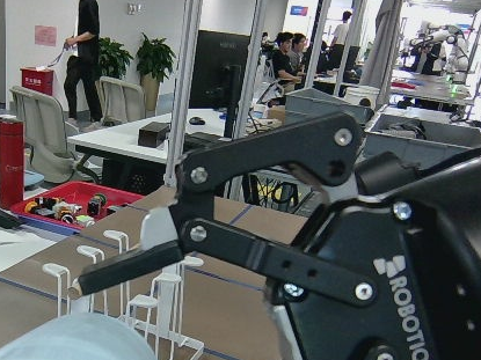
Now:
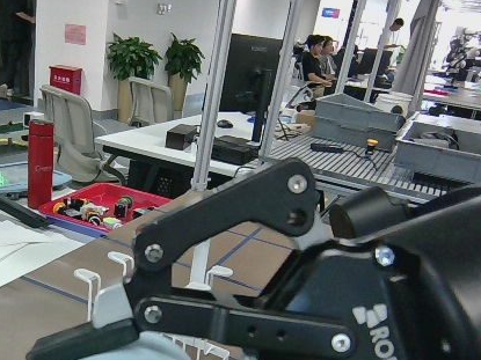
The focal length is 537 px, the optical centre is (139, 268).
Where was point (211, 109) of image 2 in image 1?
[181, 105]
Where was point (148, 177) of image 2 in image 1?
[122, 175]
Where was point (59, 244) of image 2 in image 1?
[31, 244]
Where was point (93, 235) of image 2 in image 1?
[65, 233]
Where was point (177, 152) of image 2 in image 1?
[150, 149]
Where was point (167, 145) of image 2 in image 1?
[140, 143]
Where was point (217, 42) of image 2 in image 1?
[184, 38]
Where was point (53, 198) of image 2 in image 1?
[25, 198]
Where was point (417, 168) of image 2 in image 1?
hidden
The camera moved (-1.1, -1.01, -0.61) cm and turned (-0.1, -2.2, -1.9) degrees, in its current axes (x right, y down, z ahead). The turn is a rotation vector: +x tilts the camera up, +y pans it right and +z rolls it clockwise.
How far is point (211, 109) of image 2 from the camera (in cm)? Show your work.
Match in image 1: (181, 105)
Lens distortion: small
Corrected for the turn = (181, 105) rotated by (0.1, 2.2, 1.9) degrees = (207, 105)
Parallax in x = 207 − 211 = -4 px, too small to triangulate
Depth by eye ≈ 132.5 cm
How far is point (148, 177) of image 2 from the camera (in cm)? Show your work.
Match in image 1: (122, 175)
Lens distortion: small
Corrected for the turn = (122, 175) rotated by (0.1, 2.2, 1.9) degrees = (146, 174)
Parallax in y = 174 − 177 = -3 px, too small to triangulate
Depth by eye ≈ 217.9 cm
